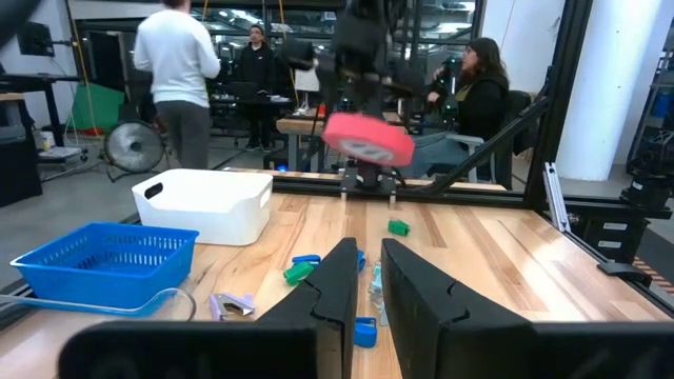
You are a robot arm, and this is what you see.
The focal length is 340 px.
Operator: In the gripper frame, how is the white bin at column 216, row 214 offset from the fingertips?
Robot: 7.6 inches left, 5.7 inches down and 14.3 inches forward
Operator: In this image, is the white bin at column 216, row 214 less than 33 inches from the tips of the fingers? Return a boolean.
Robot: True
